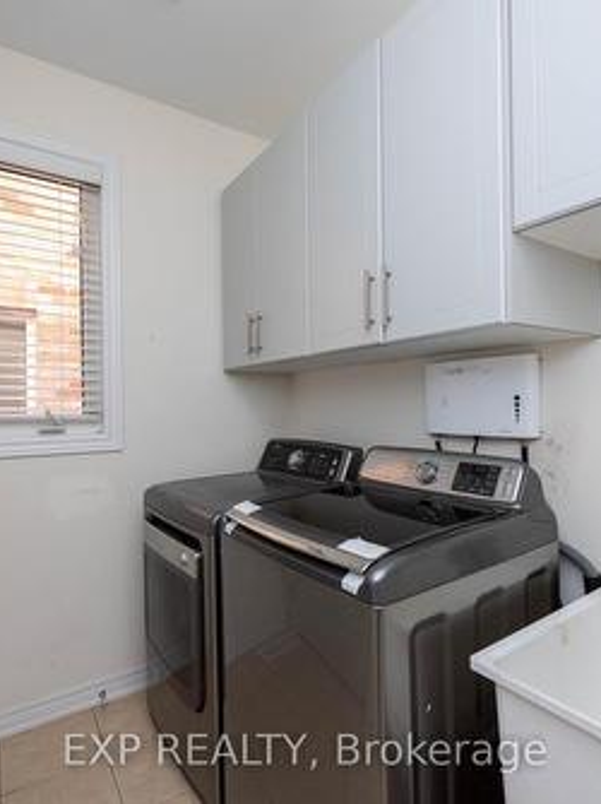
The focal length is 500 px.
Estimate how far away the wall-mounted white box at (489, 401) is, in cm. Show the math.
Opposite edges: (423, 397), (541, 397)
Real span: about 37.2 cm
Apparent span = 541 - 423 = 118 px
Distance = focal length * real span / apparent span = 500 * 37.2 / 118 = 157.6 cm
